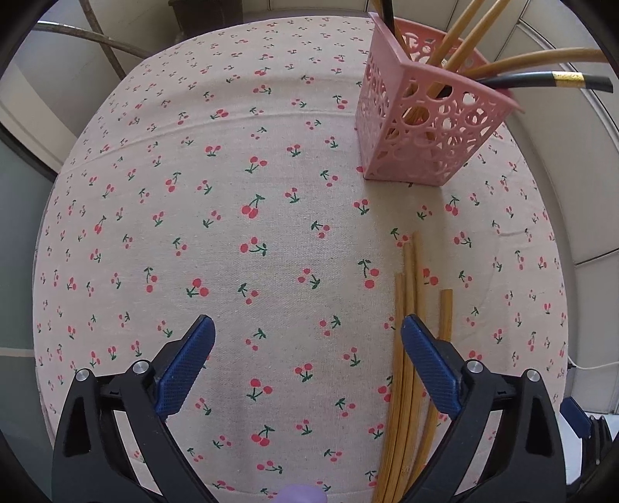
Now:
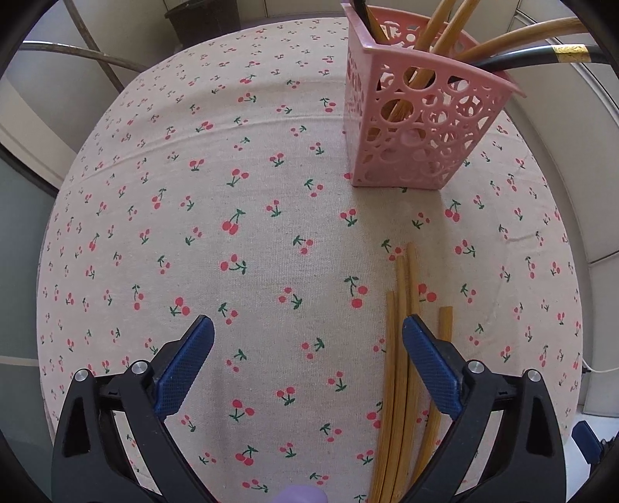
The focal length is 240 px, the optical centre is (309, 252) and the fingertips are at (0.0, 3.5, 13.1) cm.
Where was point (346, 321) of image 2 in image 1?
[360, 300]
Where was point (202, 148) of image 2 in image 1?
[217, 135]
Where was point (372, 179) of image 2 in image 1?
[383, 174]
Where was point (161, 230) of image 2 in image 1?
[176, 212]
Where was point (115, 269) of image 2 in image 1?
[124, 251]
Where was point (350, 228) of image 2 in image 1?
[363, 216]
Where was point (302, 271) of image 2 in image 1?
[320, 253]
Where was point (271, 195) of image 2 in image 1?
[289, 183]
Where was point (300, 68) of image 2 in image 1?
[313, 65]
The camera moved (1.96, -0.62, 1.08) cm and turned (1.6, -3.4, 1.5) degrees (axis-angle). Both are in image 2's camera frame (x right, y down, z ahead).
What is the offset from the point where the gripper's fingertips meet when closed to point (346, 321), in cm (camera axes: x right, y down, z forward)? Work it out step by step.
In image 1: (360, 300)
Lens distortion: small
Without the rotation = (360, 300) rotated by (-1.6, 3.4, -1.5) degrees = (377, 306)
Shift in x = 377 - 346 = 31 px
Pixels from centre = 377 - 309 = 68 px
Depth = (focal length × move right - pixels from centre × move ahead) / shift = (240 × 1.96 - 68 × 1.08) / 31 = (470.4 - 73.44) / 31 = 396.96 / 31 = 12.8 cm
Right of the camera ≈ 2.1 cm
Down from the camera ≈ 3.8 cm
Offset = (right, down, depth) - fingertips = (2.1, 3.8, 12.8) - (0.0, 3.5, 13.1) = (2.1, 0.3, -0.3) cm
Between the fingers? maybe
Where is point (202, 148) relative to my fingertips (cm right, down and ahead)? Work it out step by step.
In image 1: (217, 135)
Lens distortion: too large to triangulate
Depth ≈ 17.0 cm
Right of the camera ≈ -8.9 cm
Down from the camera ≈ -8.6 cm
Offset = (right, down, depth) - fingertips = (-8.9, -8.6, 17.0) - (0.0, 3.5, 13.1) = (-8.9, -12.1, 3.9) cm
Between the fingers? no
